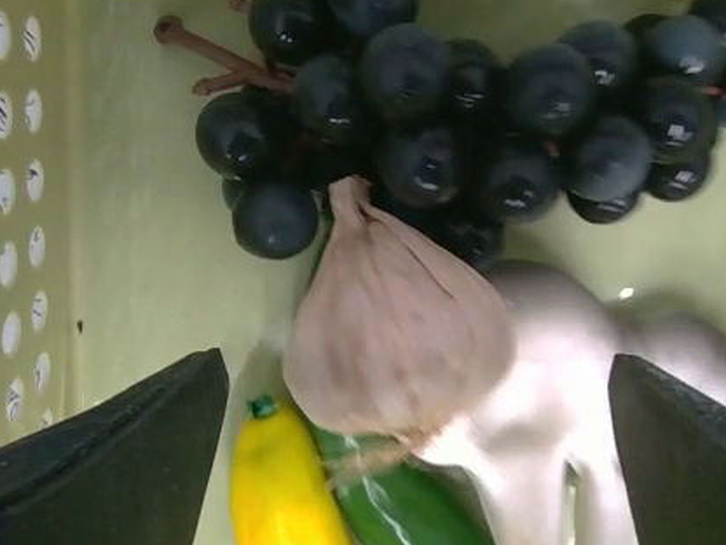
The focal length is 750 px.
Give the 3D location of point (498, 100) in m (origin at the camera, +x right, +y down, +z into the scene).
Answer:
(0.027, -0.034, 0.149)

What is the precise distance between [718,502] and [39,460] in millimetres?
85

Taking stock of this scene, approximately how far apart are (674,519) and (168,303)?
0.136 meters

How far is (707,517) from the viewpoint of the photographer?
96mm

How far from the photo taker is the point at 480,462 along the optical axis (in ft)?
0.628

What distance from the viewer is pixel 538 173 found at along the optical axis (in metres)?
0.148

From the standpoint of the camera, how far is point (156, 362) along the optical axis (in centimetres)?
20.4

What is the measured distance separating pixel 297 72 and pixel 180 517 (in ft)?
0.283

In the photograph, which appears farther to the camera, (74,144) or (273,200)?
(74,144)

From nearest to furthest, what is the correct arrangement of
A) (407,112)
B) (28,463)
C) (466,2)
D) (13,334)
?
(28,463) < (407,112) < (13,334) < (466,2)

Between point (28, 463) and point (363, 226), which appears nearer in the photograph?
point (28, 463)

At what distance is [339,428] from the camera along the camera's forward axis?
0.501 ft

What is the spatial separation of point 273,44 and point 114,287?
3.13 inches

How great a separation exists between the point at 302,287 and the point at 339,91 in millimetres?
68

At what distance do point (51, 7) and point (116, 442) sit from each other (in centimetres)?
11.3

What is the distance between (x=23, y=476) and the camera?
8.7 centimetres

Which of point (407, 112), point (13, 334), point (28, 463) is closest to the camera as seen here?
point (28, 463)

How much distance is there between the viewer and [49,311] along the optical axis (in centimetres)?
18.3

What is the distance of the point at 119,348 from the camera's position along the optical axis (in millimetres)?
202

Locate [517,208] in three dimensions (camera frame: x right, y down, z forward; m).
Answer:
(0.032, -0.013, 0.151)

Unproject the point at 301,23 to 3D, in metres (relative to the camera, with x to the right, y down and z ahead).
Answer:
(-0.012, -0.050, 0.153)

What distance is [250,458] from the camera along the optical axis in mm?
187
